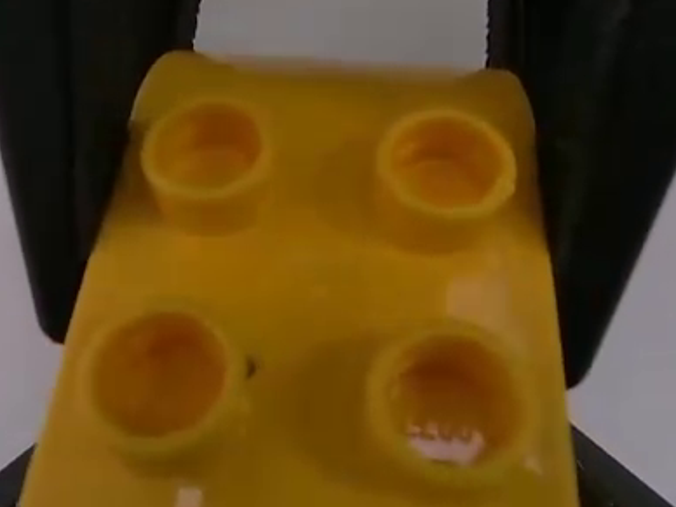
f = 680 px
What's the distance to pixel (x=4, y=218) from the camera position? Tell me briefly. -> About 12.1 cm.
Estimate the real-world distance between pixel (x=387, y=277) and pixel (x=650, y=262). Tell me briefly. -> Around 8.7 cm, point to point.
Now determine: pixel (x=631, y=155) or pixel (x=650, y=262), which is farther from the camera? Answer in a sentence. -> Pixel (x=650, y=262) lies farther out.
Is pixel (x=216, y=237) more distant from the camera than 8 cm? -> No
As seen in the photo, which lies farther from the camera: pixel (x=263, y=40) or pixel (x=387, y=277)? Answer in a sentence. -> It would be pixel (x=263, y=40).
Give me the depth of pixel (x=265, y=375). Tell me briefly. -> About 4.8 cm.
Judging from the image, how far is pixel (x=265, y=375) from pixel (x=4, y=218)? Tell me briefly. -> Best guess: 9.3 cm.
